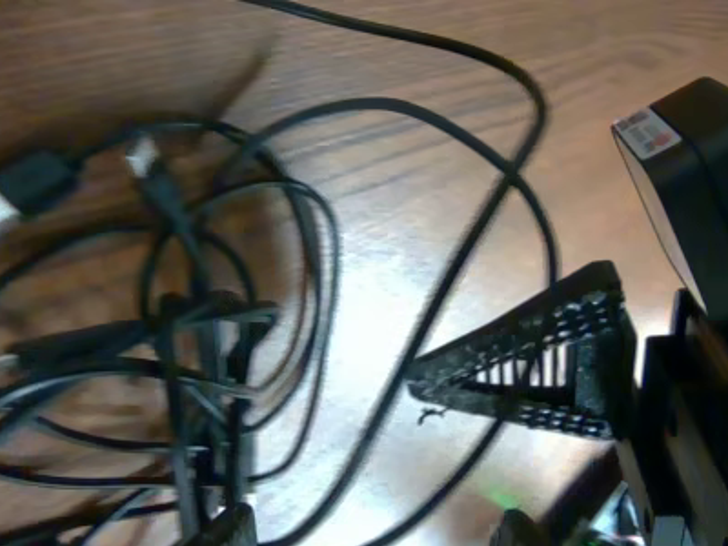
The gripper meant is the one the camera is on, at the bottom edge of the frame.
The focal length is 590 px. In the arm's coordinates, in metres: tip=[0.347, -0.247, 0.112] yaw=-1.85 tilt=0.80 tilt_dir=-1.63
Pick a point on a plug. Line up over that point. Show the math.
Plug: at (20, 192)
Going straight down, the gripper lands at: (122, 368)
Gap right in the picture ≈ -0.016 m
Gap up in the picture ≈ 0.048 m
Picture right, in the arm's axes = (cos(yaw), sin(yaw)) = (cos(-1.85), sin(-1.85)) = (-0.276, -0.961)
Picture up, in the arm's axes = (-sin(yaw), cos(yaw)) = (0.961, -0.276)
Move = gap right · picture right + gap up · picture up = -0.016 · (-0.276, -0.961) + 0.048 · (0.961, -0.276) = (0.051, 0.002) m
Target = tip + move = (0.347, -0.247) + (0.051, 0.002) = (0.398, -0.245) m
Length of the move = √(0.051² + 0.002²) = 0.051 m
Already lined up (within 0.02 m)? 0.051 ≥ 0.02, so no
